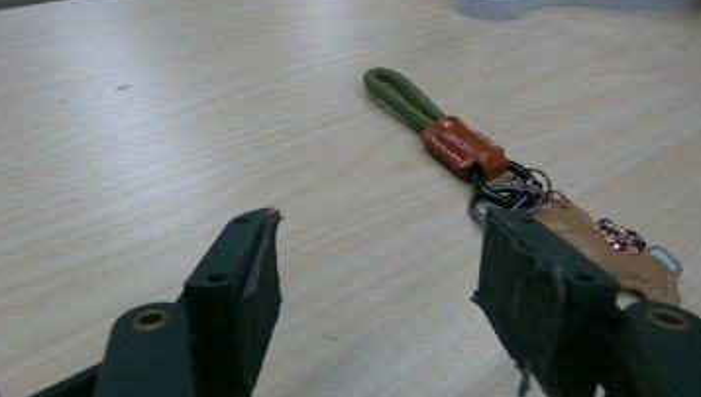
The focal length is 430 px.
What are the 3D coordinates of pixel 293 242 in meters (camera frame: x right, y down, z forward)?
(-0.022, 0.017, 0.163)

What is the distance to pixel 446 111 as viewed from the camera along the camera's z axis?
23.5cm

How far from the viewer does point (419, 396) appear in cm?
12.0

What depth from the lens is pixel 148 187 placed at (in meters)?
0.18

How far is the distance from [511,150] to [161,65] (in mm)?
217

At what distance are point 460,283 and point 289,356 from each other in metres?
0.06

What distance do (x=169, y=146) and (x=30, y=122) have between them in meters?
0.08

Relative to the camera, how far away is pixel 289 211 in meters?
0.18

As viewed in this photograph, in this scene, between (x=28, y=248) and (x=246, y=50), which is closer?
(x=28, y=248)

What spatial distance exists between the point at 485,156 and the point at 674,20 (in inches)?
10.90

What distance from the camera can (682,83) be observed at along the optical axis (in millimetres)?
261

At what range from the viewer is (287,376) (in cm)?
12.4

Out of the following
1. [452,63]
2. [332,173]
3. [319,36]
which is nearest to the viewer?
[332,173]

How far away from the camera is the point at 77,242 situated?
0.527 feet

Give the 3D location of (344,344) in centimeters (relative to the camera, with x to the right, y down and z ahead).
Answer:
(-0.2, 4.6, 13.2)

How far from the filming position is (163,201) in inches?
7.01

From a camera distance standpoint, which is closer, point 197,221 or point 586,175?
point 197,221

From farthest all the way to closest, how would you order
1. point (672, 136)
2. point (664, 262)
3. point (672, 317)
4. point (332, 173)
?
1. point (672, 136)
2. point (332, 173)
3. point (664, 262)
4. point (672, 317)

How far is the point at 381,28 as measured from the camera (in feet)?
1.06

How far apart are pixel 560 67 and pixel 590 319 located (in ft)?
0.82

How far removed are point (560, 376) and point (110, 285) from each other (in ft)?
0.46

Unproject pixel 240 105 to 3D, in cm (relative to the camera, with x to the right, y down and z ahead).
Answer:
(-6.1, -5.2, 23.8)

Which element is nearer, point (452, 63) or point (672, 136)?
point (672, 136)
